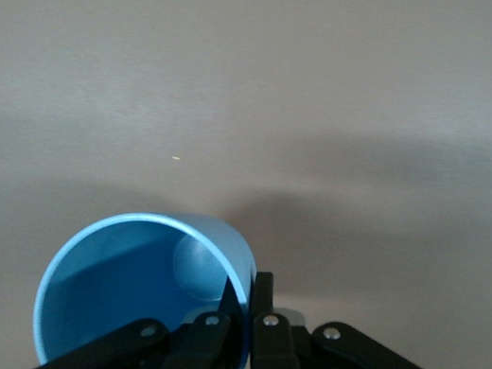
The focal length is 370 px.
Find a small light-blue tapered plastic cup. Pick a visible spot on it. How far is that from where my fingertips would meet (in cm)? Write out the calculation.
Where the fingertips would meet: pixel (250, 308), depth ≈ 16.4 cm
Small light-blue tapered plastic cup: pixel (132, 267), depth ≈ 17.6 cm
Forward = object depth - fingertip depth = 17.6 - 16.4 = 1.2 cm
Right of the fingertips ≈ -5.7 cm
Down from the fingertips ≈ -1.5 cm
Straight-line distance = sqrt(forward^2 + right^2 + down^2) = sqrt(1.2^2 + (-5.7)^2 + (-1.5)^2) = 6.0 cm
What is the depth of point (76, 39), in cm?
25.5
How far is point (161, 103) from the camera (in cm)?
26.1
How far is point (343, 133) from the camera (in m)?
0.267
